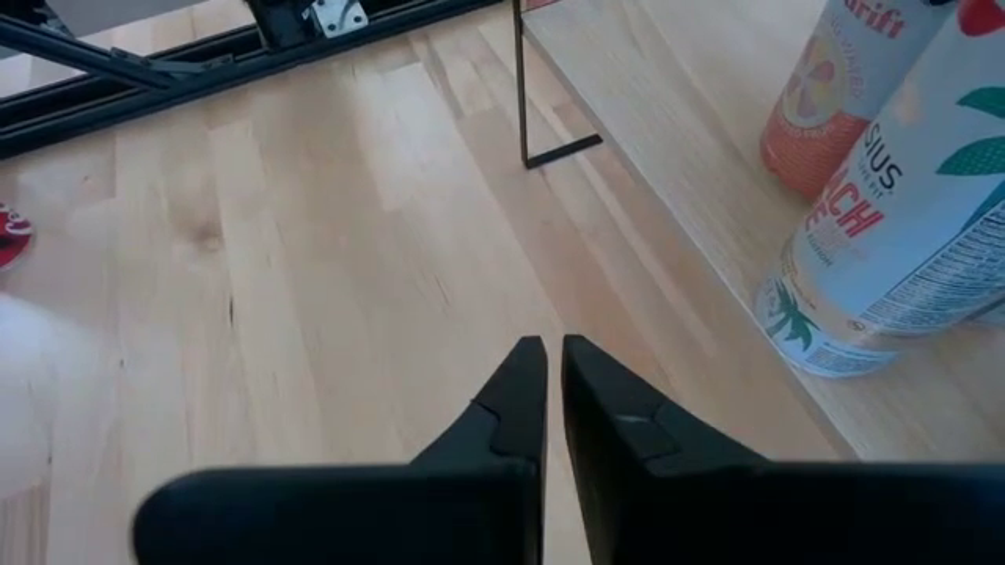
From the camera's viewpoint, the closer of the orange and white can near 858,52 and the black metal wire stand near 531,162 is the orange and white can.
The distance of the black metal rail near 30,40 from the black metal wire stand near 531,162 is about 0.467 m.
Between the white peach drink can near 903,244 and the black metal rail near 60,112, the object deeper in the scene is the black metal rail.
